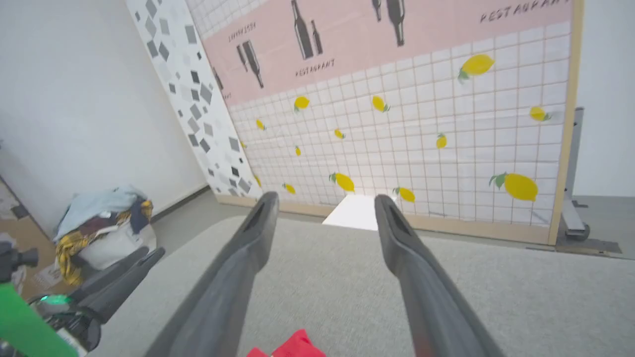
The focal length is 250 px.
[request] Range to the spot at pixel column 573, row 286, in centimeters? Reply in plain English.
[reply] It's roughly 25.5 centimetres from the lens.
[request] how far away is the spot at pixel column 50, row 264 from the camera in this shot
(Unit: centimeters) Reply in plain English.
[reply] Depth: 126.8 centimetres.
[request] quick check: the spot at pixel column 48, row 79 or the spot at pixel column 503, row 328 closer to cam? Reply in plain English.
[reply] the spot at pixel column 503, row 328
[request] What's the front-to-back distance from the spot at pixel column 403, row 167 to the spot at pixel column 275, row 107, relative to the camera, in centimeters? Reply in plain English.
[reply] 20.0 centimetres more distance.
